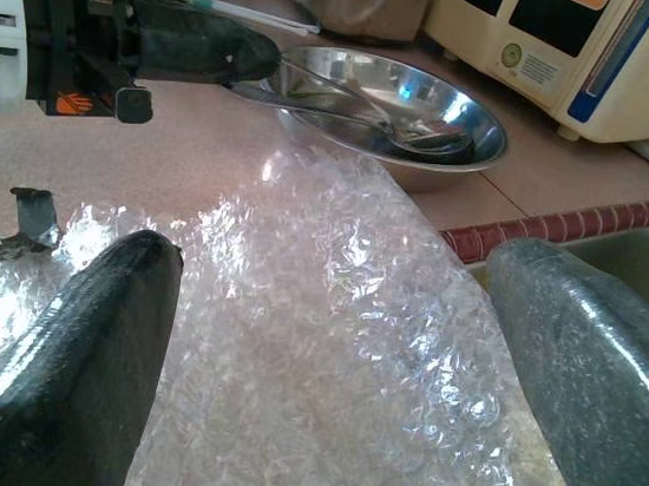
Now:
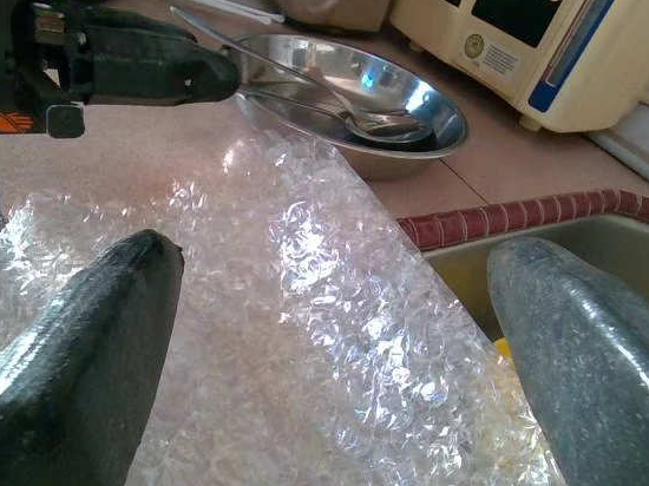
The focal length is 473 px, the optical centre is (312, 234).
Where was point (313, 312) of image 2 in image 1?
[360, 327]
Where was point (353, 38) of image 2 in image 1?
[387, 48]
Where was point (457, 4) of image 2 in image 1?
[494, 13]
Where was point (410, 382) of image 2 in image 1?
[459, 400]
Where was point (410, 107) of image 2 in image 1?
[448, 119]
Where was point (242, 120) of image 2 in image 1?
[283, 134]
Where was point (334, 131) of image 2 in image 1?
[373, 142]
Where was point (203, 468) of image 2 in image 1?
[259, 484]
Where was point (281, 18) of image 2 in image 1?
[317, 29]
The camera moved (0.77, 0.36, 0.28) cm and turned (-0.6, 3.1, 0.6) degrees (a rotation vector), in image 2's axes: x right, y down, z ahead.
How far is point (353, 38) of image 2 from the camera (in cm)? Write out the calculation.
Match in image 1: (387, 48)
Lens distortion: small
Without the rotation = (387, 48) rotated by (0.6, -3.1, -0.6) degrees = (359, 43)
Parallax in x = 359 - 353 = 6 px, too small to triangulate
Depth by eye ~ 47.4 cm
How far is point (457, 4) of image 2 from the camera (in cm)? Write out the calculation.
Match in image 1: (494, 13)
Lens distortion: small
Without the rotation = (494, 13) rotated by (0.6, -3.1, -0.6) degrees = (464, 9)
Parallax in x = 464 - 457 = 7 px, too small to triangulate
Depth by eye ~ 40.9 cm
